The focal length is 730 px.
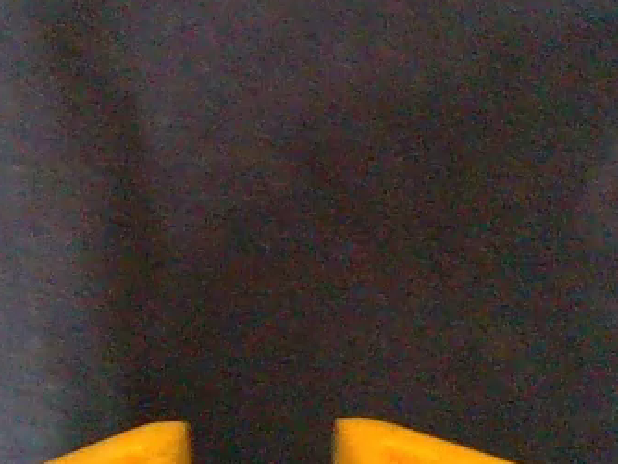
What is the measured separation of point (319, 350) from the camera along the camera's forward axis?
107mm

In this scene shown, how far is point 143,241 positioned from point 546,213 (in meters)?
0.056

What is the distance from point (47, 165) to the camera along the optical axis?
0.101 meters

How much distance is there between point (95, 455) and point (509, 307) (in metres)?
0.059

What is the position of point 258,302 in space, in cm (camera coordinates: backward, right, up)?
(-10.6, -0.8, -1.0)

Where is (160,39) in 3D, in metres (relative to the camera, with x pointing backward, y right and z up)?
(-0.094, -0.020, 0.026)

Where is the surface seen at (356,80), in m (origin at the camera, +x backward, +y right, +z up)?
(-0.096, 0.006, 0.020)

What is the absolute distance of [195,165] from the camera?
0.100 metres

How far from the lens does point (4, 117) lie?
9.9cm

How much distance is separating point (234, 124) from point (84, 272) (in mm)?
31

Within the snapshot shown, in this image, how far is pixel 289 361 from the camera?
0.107 meters

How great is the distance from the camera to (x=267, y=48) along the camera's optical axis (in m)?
0.094

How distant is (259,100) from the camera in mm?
97

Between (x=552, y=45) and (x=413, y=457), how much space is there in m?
0.054

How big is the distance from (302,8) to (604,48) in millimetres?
39

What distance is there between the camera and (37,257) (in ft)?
0.341

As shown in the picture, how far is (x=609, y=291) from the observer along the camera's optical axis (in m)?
0.104

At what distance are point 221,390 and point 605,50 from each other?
0.233ft
